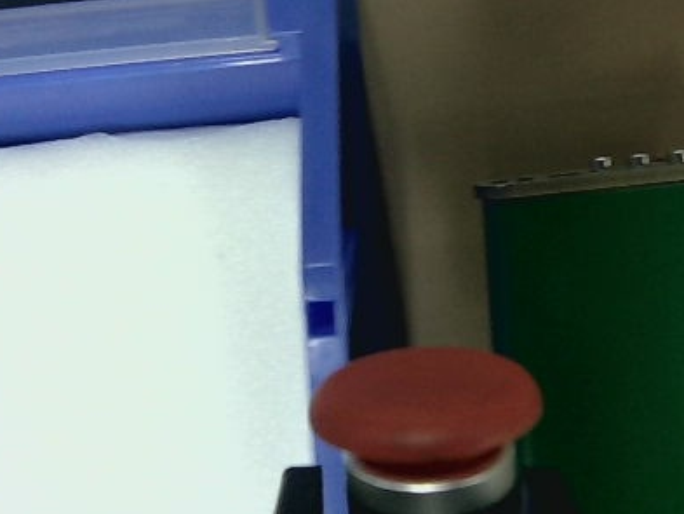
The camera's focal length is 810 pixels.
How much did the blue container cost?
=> Can't tell from the photo.
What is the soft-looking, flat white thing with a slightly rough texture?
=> A white foam liner.
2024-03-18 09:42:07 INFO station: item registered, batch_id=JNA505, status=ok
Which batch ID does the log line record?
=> The log line records batch ID JNA505.
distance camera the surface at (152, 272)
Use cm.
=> 34.3 centimetres
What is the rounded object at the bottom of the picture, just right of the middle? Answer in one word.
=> Button
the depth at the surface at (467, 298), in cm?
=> 37.1 centimetres
